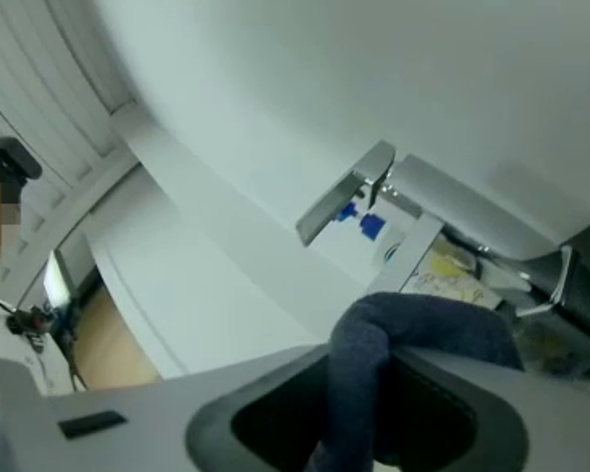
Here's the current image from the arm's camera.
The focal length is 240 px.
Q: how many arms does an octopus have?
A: An octopus has eight arms.
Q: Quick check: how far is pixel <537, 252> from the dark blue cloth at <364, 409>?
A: ~147 millimetres.
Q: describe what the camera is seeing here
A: A tilted wrist-camera view of a room with pale walls, a dark bluish cloth at the gripper in the foreground, and an open container with blue and yellow items behind it.
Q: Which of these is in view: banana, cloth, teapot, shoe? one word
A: Cloth
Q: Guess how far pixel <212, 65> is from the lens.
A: ~382 millimetres.
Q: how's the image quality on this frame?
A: It's a bit soft and low in detail, with dim, cool-toned lighting.
